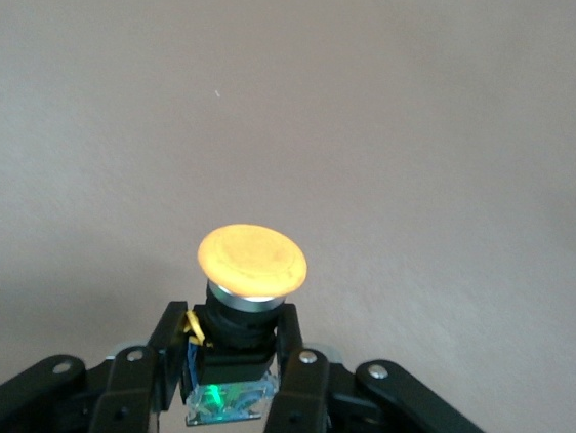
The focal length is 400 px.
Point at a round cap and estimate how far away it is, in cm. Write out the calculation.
Location: (251, 261)
Edges: (199, 260), (305, 260)
Size in the image = 305 - 199 = 106 px
True size ≈ 3.7 cm
Distance from the camera = focal length * true size / size in the image = 400 * 3.7 / 106 = 14.0 cm
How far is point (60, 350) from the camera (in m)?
0.292
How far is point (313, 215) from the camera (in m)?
0.335
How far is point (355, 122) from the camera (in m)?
0.358
